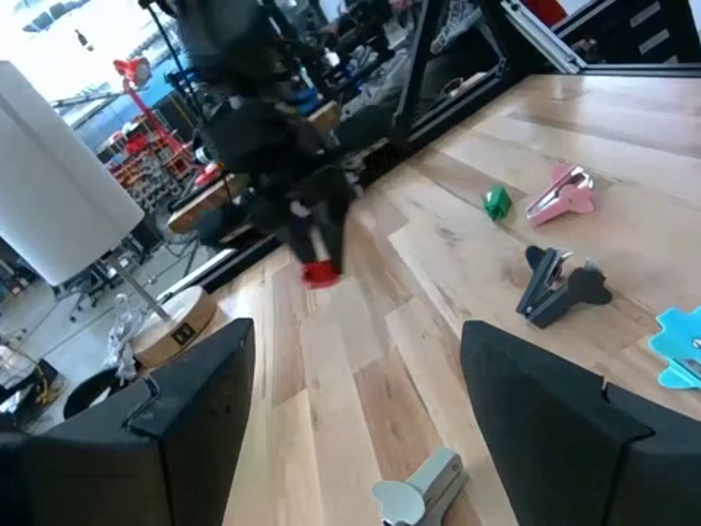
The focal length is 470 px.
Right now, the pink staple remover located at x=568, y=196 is 13.3 in from the gripper tips.
